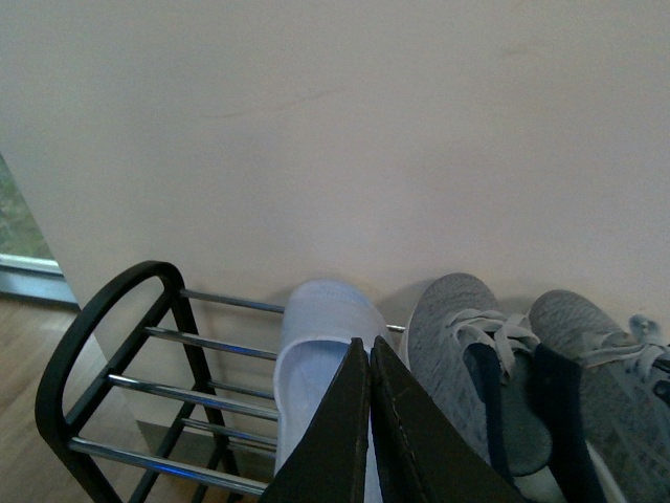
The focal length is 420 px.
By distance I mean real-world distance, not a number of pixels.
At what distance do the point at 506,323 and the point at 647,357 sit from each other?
3.13 inches

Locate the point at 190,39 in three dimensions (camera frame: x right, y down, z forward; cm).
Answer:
(-10.9, -16.3, 31.1)

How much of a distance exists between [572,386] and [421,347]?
11.5 centimetres

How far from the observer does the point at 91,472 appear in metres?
0.349

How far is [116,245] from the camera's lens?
463 millimetres

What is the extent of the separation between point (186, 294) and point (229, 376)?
0.195 m

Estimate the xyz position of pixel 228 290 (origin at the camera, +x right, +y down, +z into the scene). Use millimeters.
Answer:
(-120, 39, 469)

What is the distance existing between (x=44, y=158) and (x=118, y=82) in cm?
13.3

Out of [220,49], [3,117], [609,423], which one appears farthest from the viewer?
[3,117]

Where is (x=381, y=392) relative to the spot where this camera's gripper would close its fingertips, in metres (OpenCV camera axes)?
(0.001, 0.004, -0.020)

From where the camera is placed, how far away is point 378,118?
321 millimetres

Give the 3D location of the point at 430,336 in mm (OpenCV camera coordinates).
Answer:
(72, 61, 316)

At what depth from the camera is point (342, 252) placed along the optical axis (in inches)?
15.77

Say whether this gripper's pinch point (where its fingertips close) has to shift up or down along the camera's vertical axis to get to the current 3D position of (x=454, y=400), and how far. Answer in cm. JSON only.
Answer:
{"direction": "down", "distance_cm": 6.6}

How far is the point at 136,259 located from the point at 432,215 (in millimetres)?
330

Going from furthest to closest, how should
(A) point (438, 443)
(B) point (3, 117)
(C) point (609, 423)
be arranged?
(B) point (3, 117) > (C) point (609, 423) > (A) point (438, 443)

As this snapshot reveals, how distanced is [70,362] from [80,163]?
199 mm

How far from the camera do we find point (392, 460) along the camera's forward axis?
75mm

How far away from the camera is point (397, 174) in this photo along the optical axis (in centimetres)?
34.4

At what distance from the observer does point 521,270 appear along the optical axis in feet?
1.237

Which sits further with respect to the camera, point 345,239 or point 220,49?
point 345,239

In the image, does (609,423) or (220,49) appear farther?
(220,49)

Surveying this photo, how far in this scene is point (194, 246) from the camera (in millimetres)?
437

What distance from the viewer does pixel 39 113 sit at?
1.232ft

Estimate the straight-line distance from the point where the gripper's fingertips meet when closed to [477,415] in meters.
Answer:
0.162

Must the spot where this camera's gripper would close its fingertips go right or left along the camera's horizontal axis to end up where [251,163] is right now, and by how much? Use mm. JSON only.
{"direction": "left", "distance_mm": 81}

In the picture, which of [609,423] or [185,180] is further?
[185,180]
